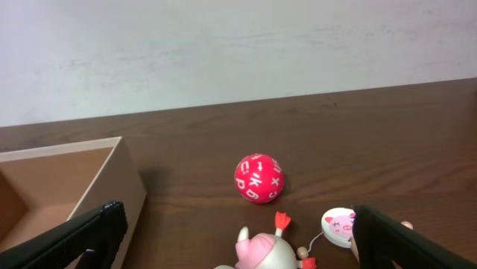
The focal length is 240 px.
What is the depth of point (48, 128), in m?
0.628
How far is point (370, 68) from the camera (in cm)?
56.5
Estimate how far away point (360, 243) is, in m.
0.091
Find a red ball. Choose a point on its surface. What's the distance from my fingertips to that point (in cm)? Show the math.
Where the fingertips would meet: at (235, 222), depth ≈ 9.5 cm
Red ball: at (258, 172), depth ≈ 28.4 cm
Forward = object depth − fingertip depth = 28.4 − 9.5 = 18.9 cm
Right of the fingertips ≈ 2.7 cm
Down from the fingertips ≈ 1.1 cm
Distance = √(forward² + right² + down²) = √(18.9² + 2.7² + 1.1²) = 19.1 cm
